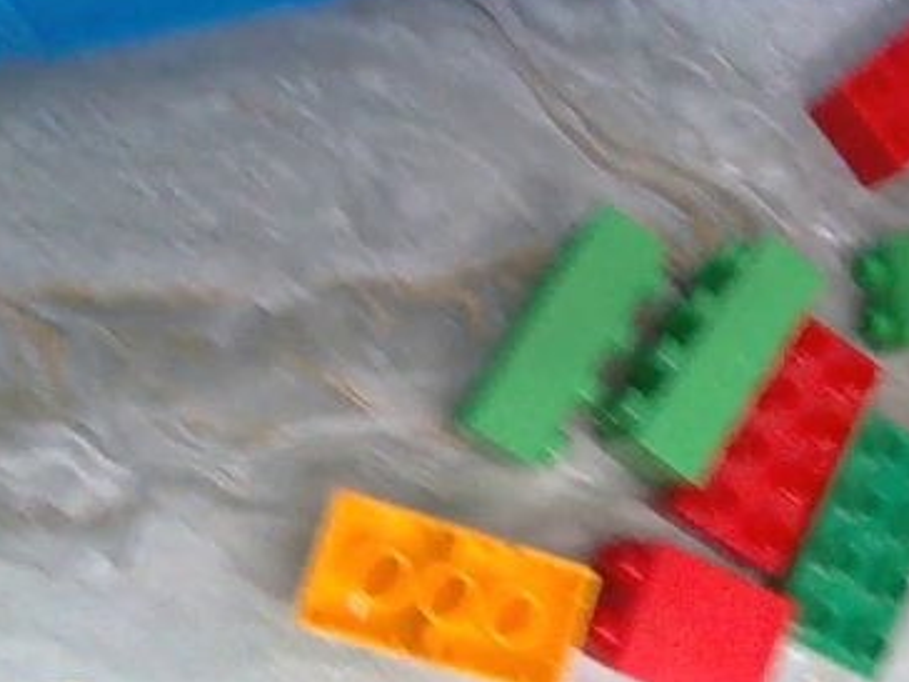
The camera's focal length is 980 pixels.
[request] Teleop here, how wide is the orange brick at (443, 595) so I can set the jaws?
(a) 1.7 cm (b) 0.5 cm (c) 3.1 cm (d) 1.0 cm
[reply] c
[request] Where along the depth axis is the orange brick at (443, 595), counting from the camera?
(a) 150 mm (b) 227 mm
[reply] b
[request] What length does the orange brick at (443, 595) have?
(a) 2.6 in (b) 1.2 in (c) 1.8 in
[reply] a
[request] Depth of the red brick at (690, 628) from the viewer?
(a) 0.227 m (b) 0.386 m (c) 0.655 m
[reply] a
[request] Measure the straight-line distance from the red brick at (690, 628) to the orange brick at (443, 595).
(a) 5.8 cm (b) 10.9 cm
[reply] a
